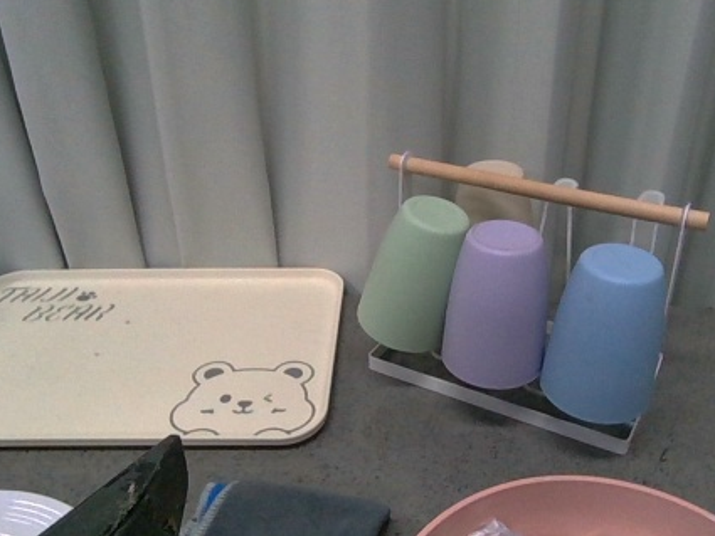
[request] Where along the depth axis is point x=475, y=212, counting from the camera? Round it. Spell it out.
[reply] Twenty-two inches
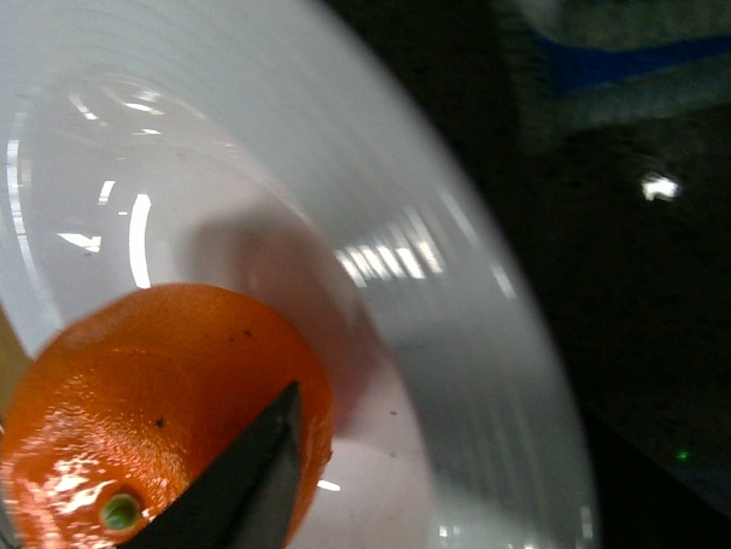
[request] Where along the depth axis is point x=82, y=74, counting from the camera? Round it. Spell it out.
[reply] Four inches
